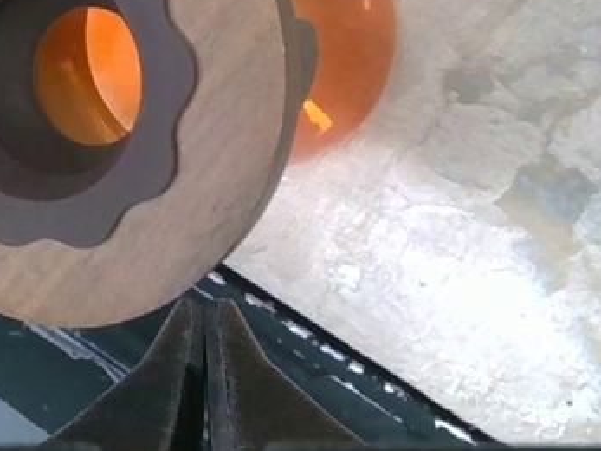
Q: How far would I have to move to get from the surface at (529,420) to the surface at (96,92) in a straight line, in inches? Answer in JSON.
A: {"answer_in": 7.8}
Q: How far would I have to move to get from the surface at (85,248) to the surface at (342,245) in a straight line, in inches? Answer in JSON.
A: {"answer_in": 5.9}
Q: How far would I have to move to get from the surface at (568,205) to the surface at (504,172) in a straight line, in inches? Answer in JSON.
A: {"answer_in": 0.9}
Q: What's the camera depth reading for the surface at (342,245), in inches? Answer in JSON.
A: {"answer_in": 11.1}
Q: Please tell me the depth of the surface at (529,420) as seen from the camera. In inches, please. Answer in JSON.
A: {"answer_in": 11.0}
